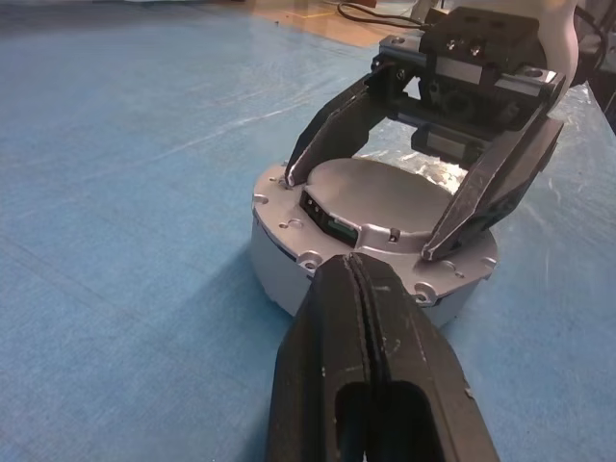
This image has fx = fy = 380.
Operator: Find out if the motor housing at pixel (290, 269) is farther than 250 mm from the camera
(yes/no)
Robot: No
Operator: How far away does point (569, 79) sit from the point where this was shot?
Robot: Around 145 mm.
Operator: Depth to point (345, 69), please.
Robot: It's 462 mm away.
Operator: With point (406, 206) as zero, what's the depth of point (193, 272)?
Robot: Depth difference is 23 mm.
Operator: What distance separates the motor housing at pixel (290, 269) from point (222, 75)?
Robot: They're about 309 mm apart.
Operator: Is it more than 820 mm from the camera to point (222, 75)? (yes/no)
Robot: No
